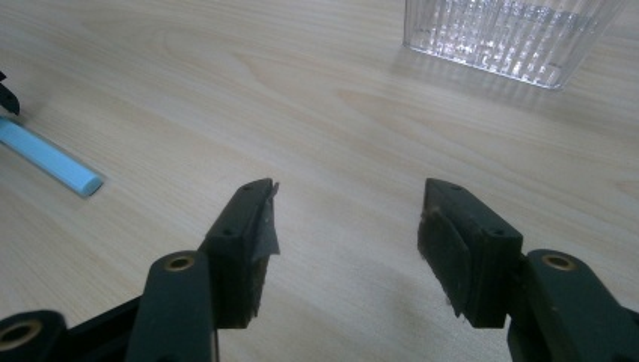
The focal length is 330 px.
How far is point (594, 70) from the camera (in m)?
0.19
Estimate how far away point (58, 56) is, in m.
0.26
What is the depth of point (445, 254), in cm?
8.4
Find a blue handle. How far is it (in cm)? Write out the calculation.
Position in the image: (48, 160)
Endpoints: (40, 168), (53, 147)
Apparent size = √((53 − 40)² + (168 − 147)²) = 25 px
Real size ≈ 1.4 cm
Distance = focal length × real size ÷ apparent size = 330 × 1.4 ÷ 25 = 18.5 cm
